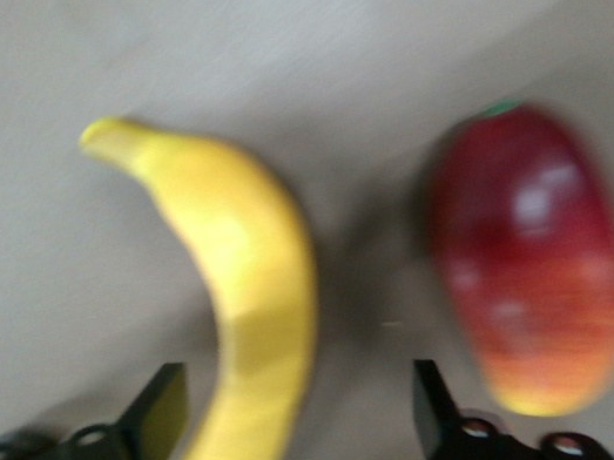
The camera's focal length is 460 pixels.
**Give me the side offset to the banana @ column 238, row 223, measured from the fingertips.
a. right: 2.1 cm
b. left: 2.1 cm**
b

